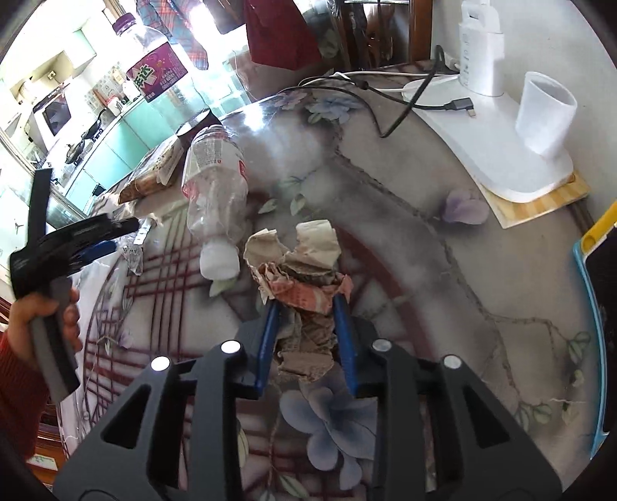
Prompt: i need the depth for the spot at pixel <486, 100>
Answer in cm. No need to be exact. Digits only.
Response: 17

Prompt: Quick one: depth of the spot at pixel <231, 68> in cm? No need to be exact. Digits only.
Response: 69

Prompt: From the camera's point of view, how much farther is the spot at pixel <182, 283> than the spot at pixel <321, 348> in cm? No need to be exact. Digits only.
Response: 9

Prompt: The spot at pixel <218, 197> or the spot at pixel <476, 334>, which one's closer?
Response: spot at pixel <476, 334>

Prompt: i need the depth for the spot at pixel <443, 219>
Answer in cm. No need to be exact. Digits only.
Response: 16

Prompt: Next, the distance between the spot at pixel <443, 219> and the spot at pixel <486, 100>. Answer in cm. No need to be exact. Digits only.
Response: 17

